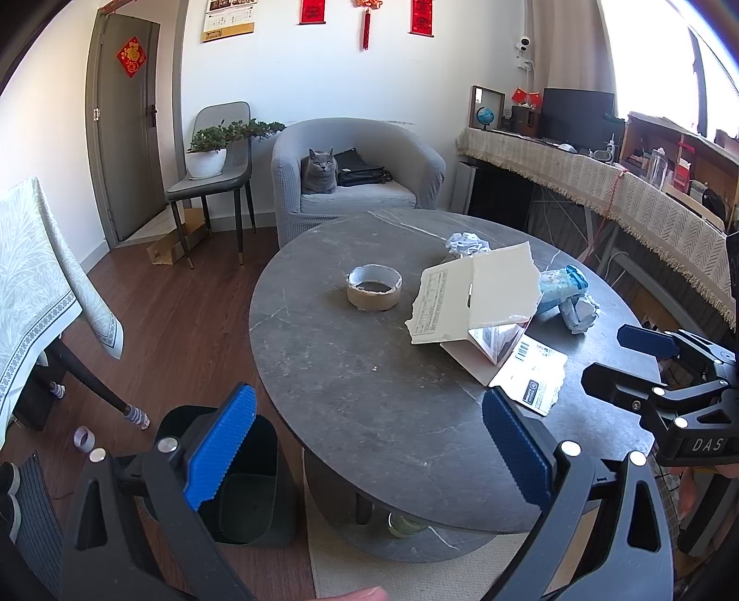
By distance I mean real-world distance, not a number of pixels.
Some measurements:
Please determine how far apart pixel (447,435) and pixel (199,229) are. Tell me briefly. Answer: 1.77 meters or so.
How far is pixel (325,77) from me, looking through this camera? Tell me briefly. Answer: Estimated at 1.19 meters.
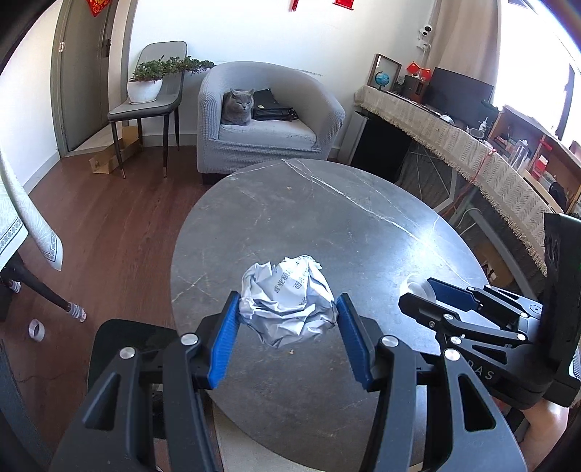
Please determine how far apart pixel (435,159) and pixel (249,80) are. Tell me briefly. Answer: 1.37 meters or so.
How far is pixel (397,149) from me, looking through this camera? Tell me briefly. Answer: Estimated at 1.47 meters.
